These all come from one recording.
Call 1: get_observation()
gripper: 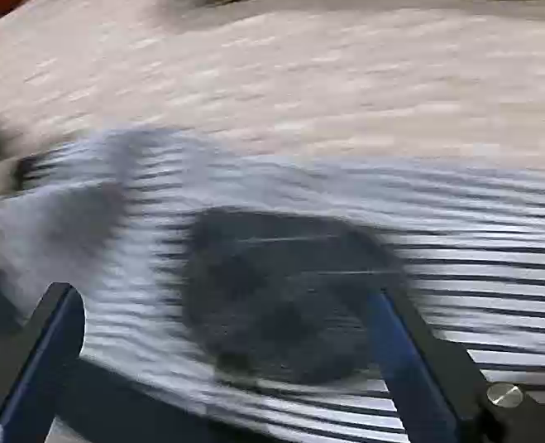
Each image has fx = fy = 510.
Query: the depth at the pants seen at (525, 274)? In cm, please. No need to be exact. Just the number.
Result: 19
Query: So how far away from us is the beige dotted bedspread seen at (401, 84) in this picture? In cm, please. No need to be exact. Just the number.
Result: 32
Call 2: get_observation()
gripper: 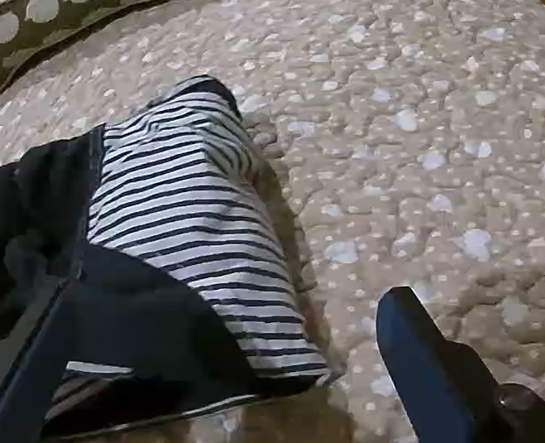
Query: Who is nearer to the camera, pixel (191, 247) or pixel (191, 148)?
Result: pixel (191, 247)
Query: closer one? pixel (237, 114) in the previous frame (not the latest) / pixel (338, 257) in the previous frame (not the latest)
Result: pixel (338, 257) in the previous frame (not the latest)
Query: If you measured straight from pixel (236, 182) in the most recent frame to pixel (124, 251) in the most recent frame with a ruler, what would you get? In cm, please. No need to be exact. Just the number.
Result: 6
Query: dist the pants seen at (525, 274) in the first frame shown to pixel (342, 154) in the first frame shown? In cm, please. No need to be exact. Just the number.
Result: 12
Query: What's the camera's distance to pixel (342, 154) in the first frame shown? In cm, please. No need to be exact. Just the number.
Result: 27
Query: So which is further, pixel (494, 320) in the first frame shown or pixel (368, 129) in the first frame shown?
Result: pixel (368, 129) in the first frame shown
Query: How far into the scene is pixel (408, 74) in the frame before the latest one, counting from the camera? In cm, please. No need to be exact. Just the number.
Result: 33
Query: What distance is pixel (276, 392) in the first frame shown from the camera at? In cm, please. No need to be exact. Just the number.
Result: 16
